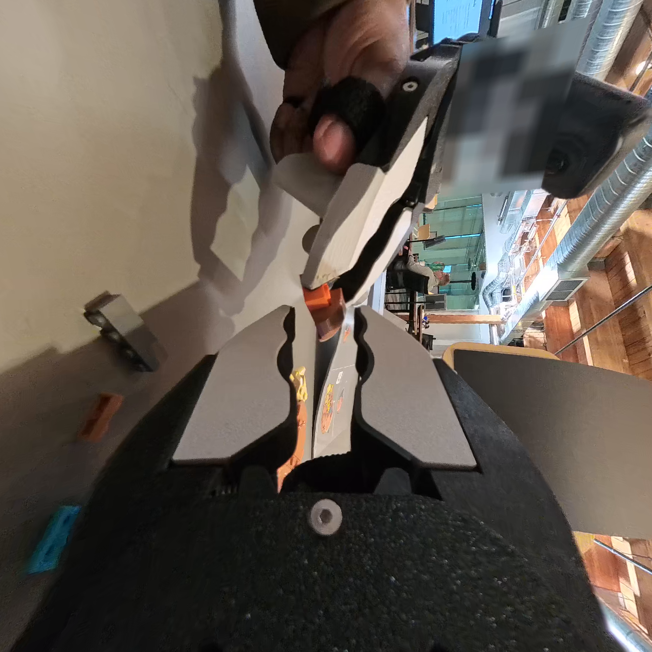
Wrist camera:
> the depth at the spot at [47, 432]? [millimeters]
I'd estimate 87 mm.
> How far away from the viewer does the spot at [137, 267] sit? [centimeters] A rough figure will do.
Roughly 11 cm from the viewpoint.
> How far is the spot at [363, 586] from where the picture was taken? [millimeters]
I'd say 42 mm.
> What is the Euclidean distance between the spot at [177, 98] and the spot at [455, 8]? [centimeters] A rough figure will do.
Around 597 cm, point to point.
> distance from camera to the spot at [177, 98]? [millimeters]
Roughly 130 mm from the viewpoint.
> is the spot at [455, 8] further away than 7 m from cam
No
